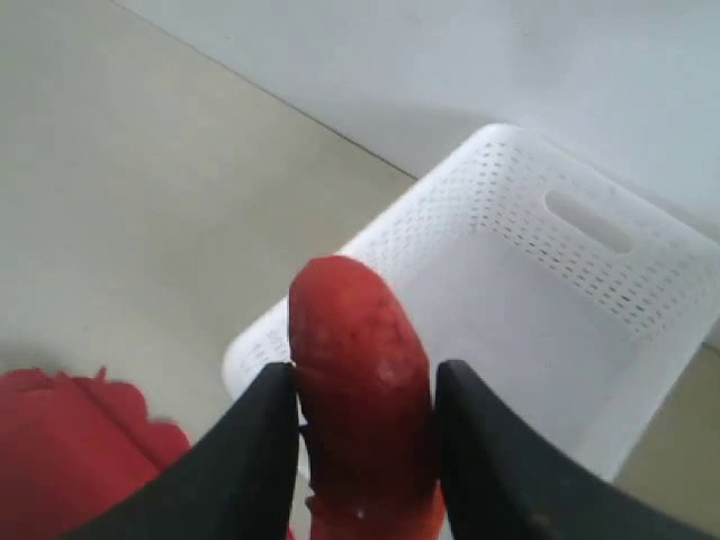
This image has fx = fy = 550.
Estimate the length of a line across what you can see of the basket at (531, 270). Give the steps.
True size ≈ 15.1 cm
Edge pixels: (408, 191), (679, 375)
Size in pixels = √((679 − 408)² + (375 − 191)²) = 328 px
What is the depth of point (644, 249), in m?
0.293
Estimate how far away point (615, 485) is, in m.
0.299
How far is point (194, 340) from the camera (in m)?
0.348
